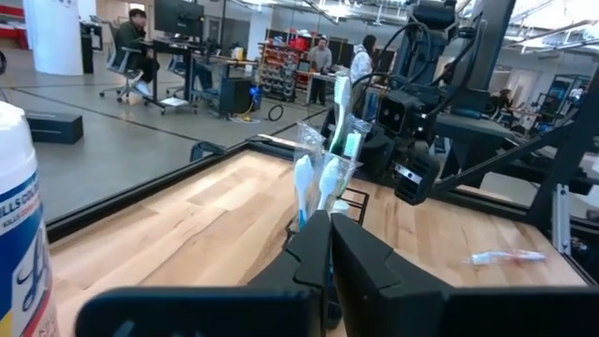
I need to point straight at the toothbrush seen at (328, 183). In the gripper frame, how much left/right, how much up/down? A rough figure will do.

It's 1 centimeter right and 4 centimeters down.

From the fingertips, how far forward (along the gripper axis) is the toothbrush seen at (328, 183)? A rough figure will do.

I'd say 12 centimeters.

